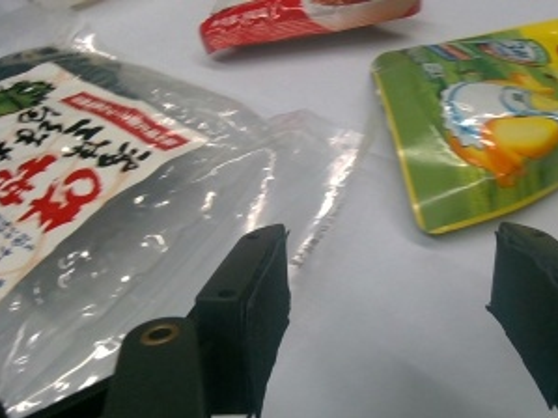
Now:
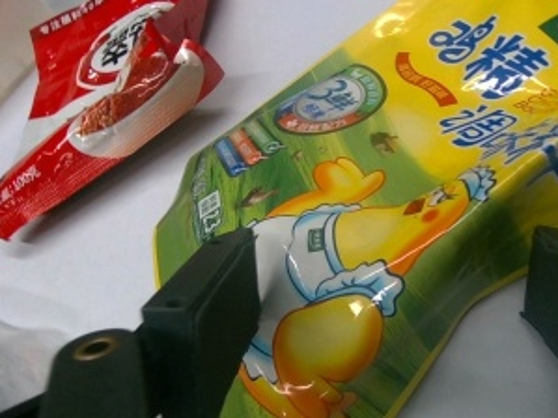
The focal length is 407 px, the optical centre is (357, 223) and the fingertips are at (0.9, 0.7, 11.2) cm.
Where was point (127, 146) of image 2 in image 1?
[342, 24]
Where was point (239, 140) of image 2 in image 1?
[447, 48]
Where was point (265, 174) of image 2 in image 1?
[476, 65]
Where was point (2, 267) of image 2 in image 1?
[196, 70]
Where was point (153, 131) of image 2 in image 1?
[364, 22]
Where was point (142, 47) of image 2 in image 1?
out of view
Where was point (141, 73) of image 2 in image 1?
out of view
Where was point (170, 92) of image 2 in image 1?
[388, 2]
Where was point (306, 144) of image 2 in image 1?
[502, 63]
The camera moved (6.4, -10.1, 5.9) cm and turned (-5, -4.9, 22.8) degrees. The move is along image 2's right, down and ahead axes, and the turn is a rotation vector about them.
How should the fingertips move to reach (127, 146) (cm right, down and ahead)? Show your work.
Same point in image 1: (342, 24)
Lens distortion: small
Corrected for the turn = (342, 24) rotated by (5, 4.9, -22.8) degrees = (290, -4)
Shift in x = 290 - 127 = 163 px
Pixels from centre = 290 - 357 = -67 px
Depth = (focal length × move right - pixels from centre × move ahead) / shift = (407 × 6.4 - (-67) × 5.9) / 163 = (2604.8 - (-395.3)) / 163 = 3000.1 / 163 = 18.4 cm
Right of the camera = (x - centre x) × depth / focal length = (127 - 357) × 18.4 / 407 = -10.4 cm
Down from the camera = (y - centre y) × depth / focal length = (146 - 223) × 18.4 / 407 = -3.5 cm
From the fingertips = (right, down, depth) - fingertips = (-10.4, -3.5, 18.4) - (0.9, 0.7, 11.2) = (-11.3, -4.2, 7.2) cm
Would the fingertips close on that exact spot? no
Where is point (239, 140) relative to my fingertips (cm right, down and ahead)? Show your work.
Same point in image 1: (447, 48)
Lens distortion: small
Corrected for the turn = (447, 48) rotated by (5, 4.9, -22.8) degrees = (401, -28)
Shift in y = -28 - 140 = -168 px
Pixels from centre = -28 - 223 = -251 px
Depth = (focal length × move down - pixels from centre × move ahead) / shift = (407 × (-10.1) - (-251) × 5.9) / (-168) = (-4110.7 - (-1480.9)) / (-168) = -2629.8 / (-168) = 15.7 cm
Right of the camera = (x - centre x) × depth / focal length = (239 - 357) × 15.7 / 407 = -4.6 cm
Down from the camera = (y - centre y) × depth / focal length = (140 - 223) × 15.7 / 407 = -3.2 cm
From the fingertips = (right, down, depth) - fingertips = (-4.6, -3.2, 15.7) - (0.9, 0.7, 11.2) = (-5.5, -3.9, 4.5) cm
Would the fingertips close on that exact spot? no
